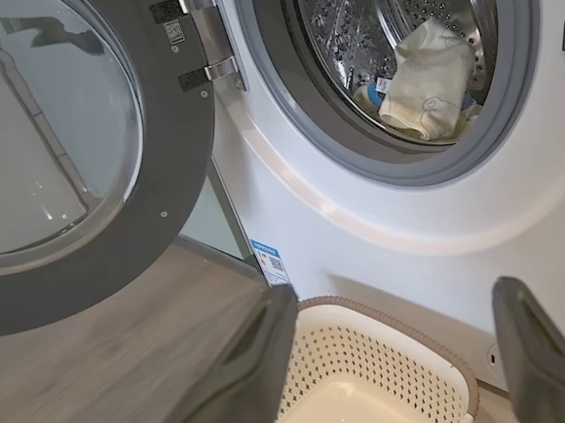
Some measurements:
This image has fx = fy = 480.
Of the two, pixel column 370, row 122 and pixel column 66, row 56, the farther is pixel column 370, row 122.
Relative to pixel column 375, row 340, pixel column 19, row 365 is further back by 37.3 cm.
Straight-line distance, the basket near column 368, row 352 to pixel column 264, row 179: 26.9 cm.
